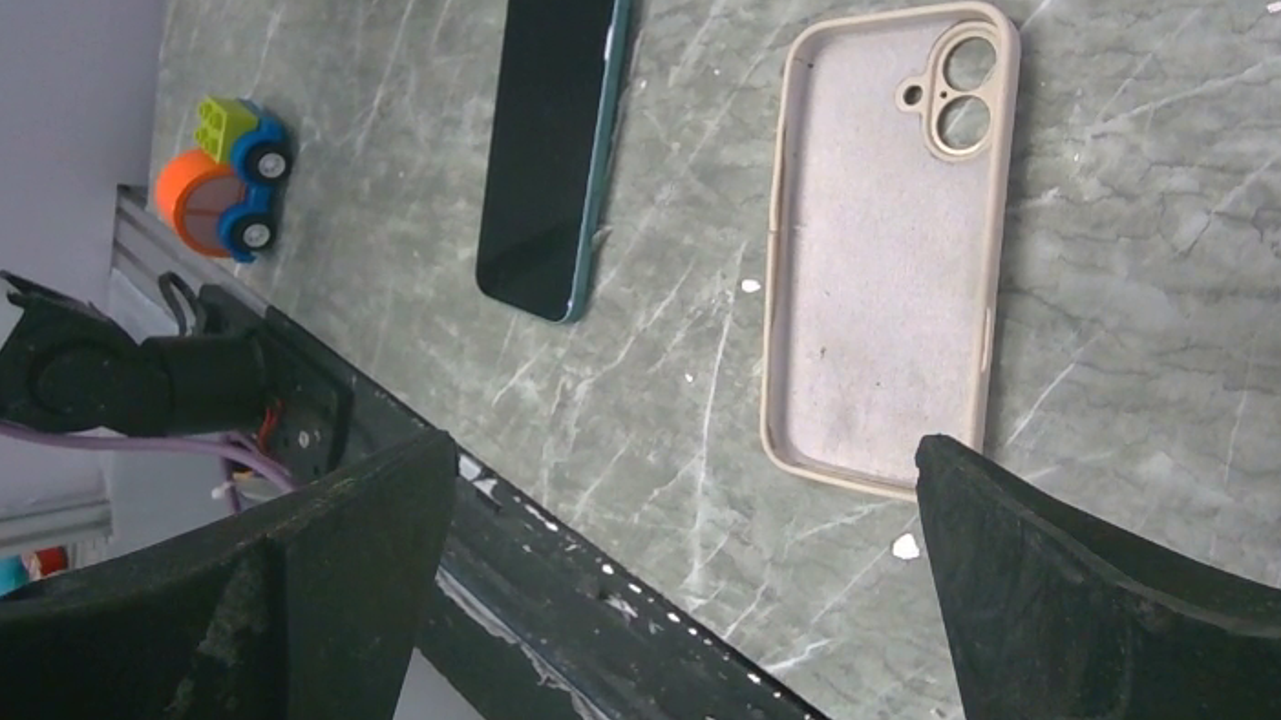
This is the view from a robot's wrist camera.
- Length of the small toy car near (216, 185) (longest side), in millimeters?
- 99 mm
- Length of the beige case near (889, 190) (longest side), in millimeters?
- 155 mm
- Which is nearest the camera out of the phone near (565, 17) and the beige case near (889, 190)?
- the beige case
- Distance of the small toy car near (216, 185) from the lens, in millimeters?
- 480 mm
